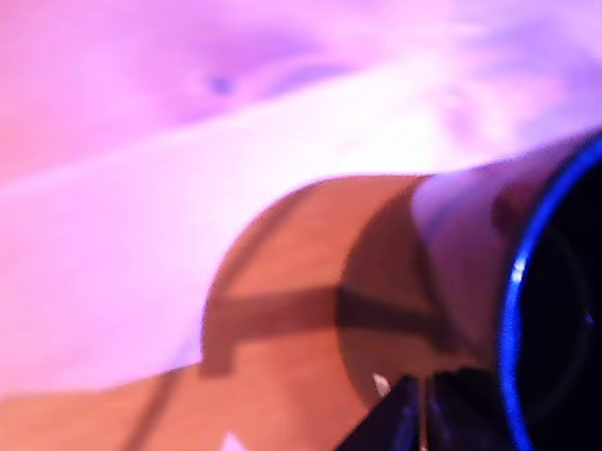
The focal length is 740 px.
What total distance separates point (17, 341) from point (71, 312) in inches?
0.53

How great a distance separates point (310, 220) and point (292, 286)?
0.019m

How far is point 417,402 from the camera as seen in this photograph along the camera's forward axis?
0.116 meters

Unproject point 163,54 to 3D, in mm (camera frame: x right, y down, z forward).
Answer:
(-35, -44, 200)

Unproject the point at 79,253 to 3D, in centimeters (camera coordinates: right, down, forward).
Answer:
(-5.4, 0.7, 19.3)

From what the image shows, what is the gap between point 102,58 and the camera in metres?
0.197

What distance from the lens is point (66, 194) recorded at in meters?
0.193

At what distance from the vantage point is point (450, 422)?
0.106 meters

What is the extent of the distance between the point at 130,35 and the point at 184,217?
0.048 metres

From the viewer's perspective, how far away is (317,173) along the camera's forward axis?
20.6 centimetres

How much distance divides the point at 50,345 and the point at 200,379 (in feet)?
0.121

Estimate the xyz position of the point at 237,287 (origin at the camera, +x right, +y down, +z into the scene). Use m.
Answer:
(-0.017, 0.017, 0.200)

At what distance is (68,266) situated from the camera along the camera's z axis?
193mm

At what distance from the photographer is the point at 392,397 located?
0.118 meters

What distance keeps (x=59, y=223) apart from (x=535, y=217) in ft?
0.410

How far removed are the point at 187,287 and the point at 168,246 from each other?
0.46 inches

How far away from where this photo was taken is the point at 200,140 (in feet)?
0.658

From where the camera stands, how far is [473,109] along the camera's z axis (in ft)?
0.712
